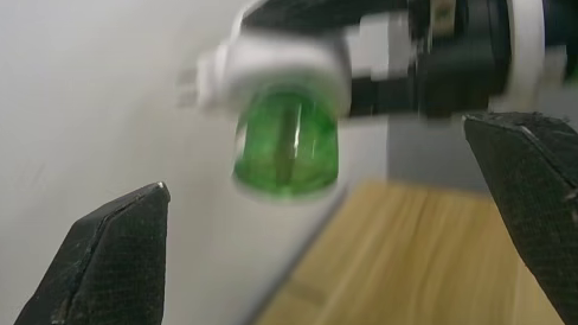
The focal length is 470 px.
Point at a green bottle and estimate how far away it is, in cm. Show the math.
Position in the image: (288, 146)
Edges: (286, 89), (286, 197)
Size in pixels = 197 − 89 = 108 px
Real size ≈ 4.3 cm
Distance from the camera = focal length × real size ÷ size in pixels = 470 × 4.3 ÷ 108 = 18.7 cm
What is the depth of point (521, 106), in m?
0.189
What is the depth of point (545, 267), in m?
0.077
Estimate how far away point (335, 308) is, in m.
0.458
